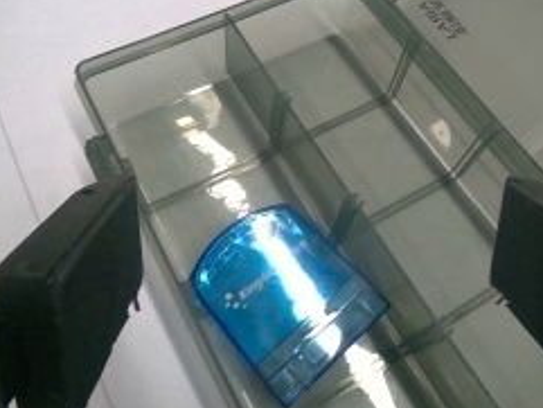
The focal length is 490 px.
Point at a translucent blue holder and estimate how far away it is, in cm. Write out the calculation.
Position in the image: (291, 300)
Endpoints: (224, 233), (337, 356)
Apparent size = sqrt((337 - 224)**2 + (356 - 233)**2) = 167 px
True size ~ 5.6 cm
Depth = focal length * true size / apparent size = 490 * 5.6 / 167 = 16.4 cm
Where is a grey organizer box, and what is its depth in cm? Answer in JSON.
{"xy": [354, 100], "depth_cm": 23.3}
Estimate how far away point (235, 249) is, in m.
0.17
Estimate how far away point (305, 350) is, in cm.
15.9
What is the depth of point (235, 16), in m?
0.20
